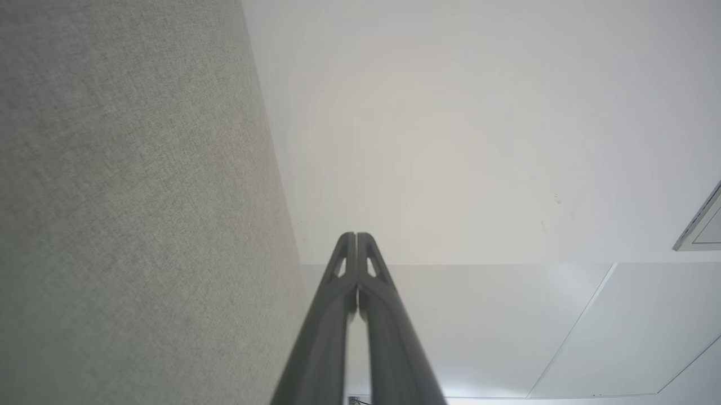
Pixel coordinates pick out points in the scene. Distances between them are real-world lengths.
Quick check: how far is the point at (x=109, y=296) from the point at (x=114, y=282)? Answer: 0.7 cm
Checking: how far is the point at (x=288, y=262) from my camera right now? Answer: 42.6 cm
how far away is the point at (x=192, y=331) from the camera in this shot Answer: 19.6 cm
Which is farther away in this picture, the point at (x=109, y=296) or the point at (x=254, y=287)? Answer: the point at (x=254, y=287)
